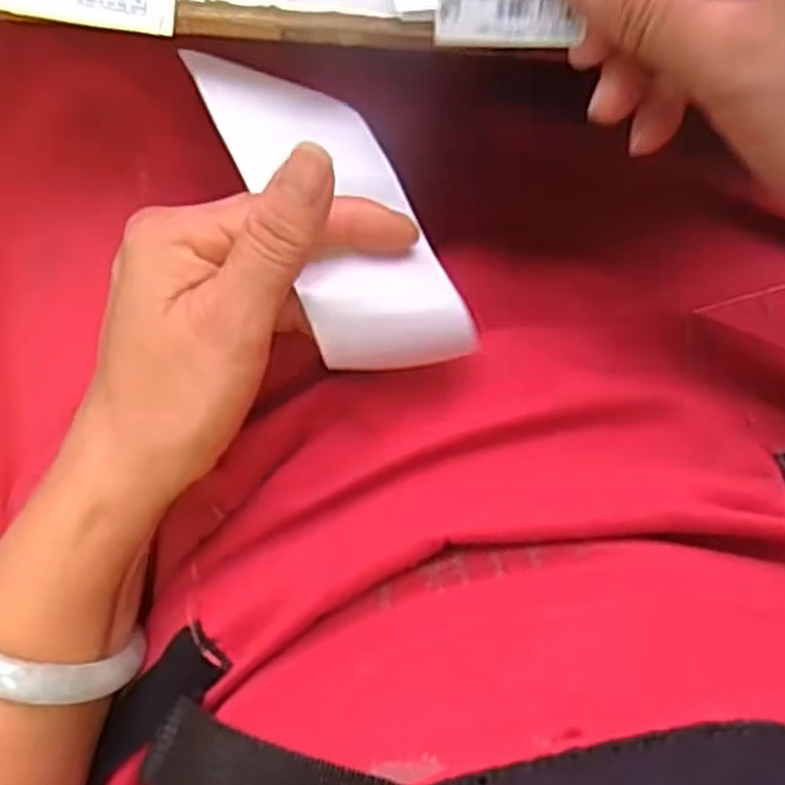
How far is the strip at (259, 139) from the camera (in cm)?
29.4
